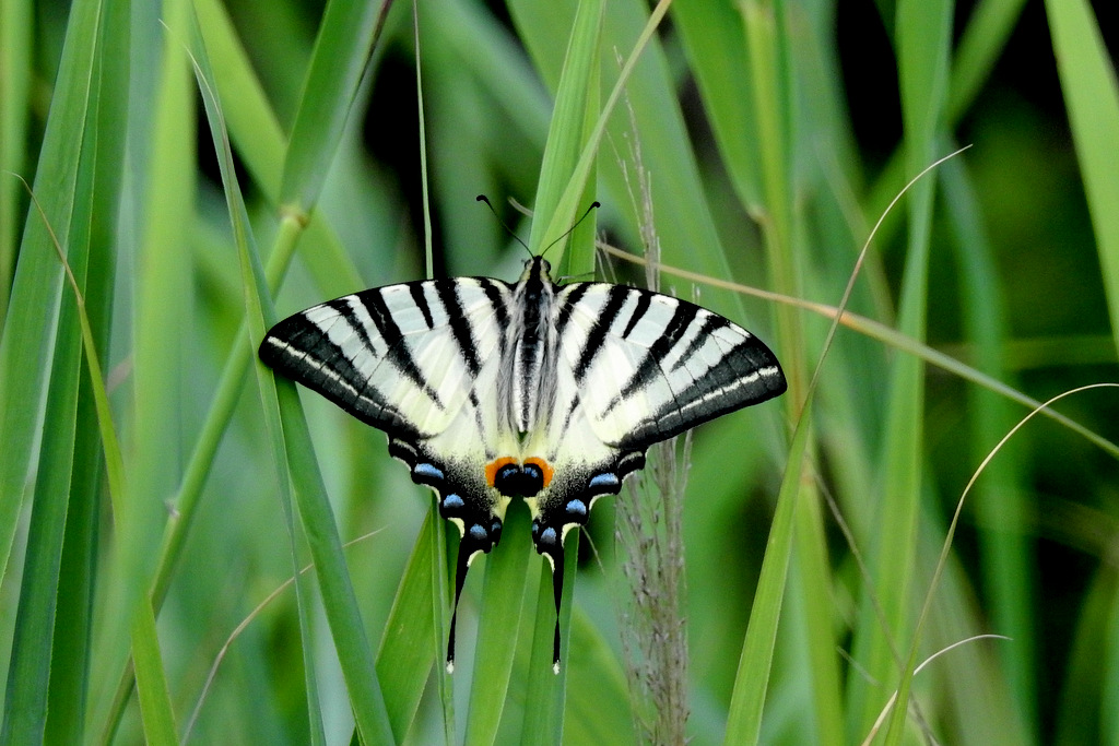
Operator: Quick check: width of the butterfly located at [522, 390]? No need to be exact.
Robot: 70mm
